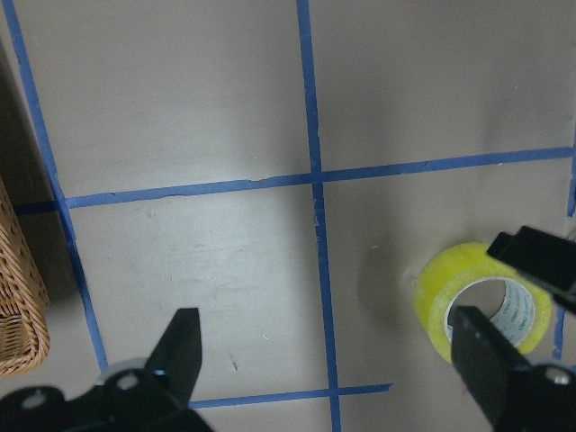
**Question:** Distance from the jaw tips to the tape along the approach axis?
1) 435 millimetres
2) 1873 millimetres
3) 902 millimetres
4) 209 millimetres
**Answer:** 4) 209 millimetres

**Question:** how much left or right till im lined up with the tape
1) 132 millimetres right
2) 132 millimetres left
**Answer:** 1) 132 millimetres right

